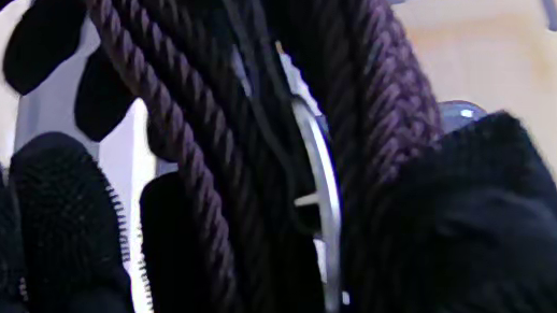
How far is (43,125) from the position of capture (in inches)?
20.76

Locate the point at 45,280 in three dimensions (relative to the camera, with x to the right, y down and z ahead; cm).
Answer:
(-4.0, 2.1, 9.6)

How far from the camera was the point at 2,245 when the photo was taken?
0.084m

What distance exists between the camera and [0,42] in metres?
0.517

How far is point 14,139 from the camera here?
529 mm

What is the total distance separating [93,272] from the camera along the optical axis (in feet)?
0.325

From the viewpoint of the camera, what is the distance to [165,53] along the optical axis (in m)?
0.108

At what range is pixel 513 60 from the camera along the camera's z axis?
1.713 ft

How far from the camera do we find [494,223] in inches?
3.16

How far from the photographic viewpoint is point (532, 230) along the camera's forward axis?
80mm

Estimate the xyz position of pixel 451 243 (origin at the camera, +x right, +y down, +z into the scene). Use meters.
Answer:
(0.021, 0.011, 0.080)

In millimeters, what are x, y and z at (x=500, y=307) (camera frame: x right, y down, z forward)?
(24, 17, 71)
